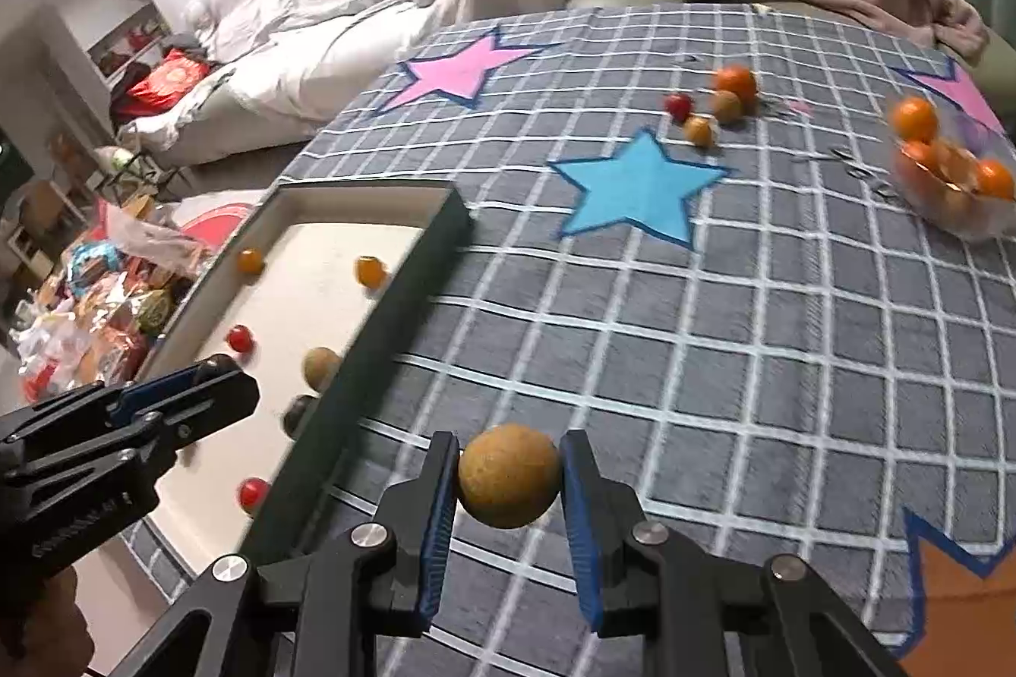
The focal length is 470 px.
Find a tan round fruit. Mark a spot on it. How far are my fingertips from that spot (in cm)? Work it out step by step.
Where the fingertips would meet: at (510, 458), depth ≈ 12.9 cm
Tan round fruit: at (509, 476), depth ≈ 10.2 cm
Ahead = object depth − fingertip depth = 10.2 − 12.9 = -2.7 cm
Right of the fingertips ≈ -0.1 cm
Down from the fingertips ≈ -0.4 cm
Distance = √(ahead² + right² + down²) = √((-2.7)² + (-0.1)² + (-0.4)²) = 2.7 cm
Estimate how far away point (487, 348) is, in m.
0.254
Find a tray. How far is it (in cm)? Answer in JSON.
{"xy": [397, 297], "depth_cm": 26.8}
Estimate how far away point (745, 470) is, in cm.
17.8
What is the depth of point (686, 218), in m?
0.267
